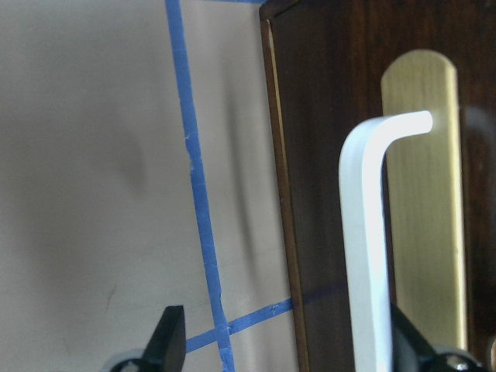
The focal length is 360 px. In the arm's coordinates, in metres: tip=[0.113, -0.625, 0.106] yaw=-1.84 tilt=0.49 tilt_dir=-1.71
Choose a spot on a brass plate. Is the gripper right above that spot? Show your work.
Brass plate: pixel (421, 194)
Spot straight below the gripper: (197, 261)
Error right in the image ≈ 0.049 m
Error up in the image ≈ 0.054 m
Image right, in the arm's axes = (cos(yaw), sin(yaw)) = (cos(-1.84), sin(-1.84)) = (-0.266, -0.964)
Image up, in the arm's axes = (-sin(yaw), cos(yaw)) = (0.964, -0.266)
Move = error right · image right + error up · image up = 0.049 · (-0.266, -0.964) + 0.054 · (0.964, -0.266) = (0.039, -0.062) m
Target = tip + move = (0.113, -0.625) + (0.039, -0.062) = (0.152, -0.687) m
Length of the move = √(0.039² + (-0.062)²) = 0.073 m
Lined up (within 0.02 m)? 0.073 ≥ 0.02, so no
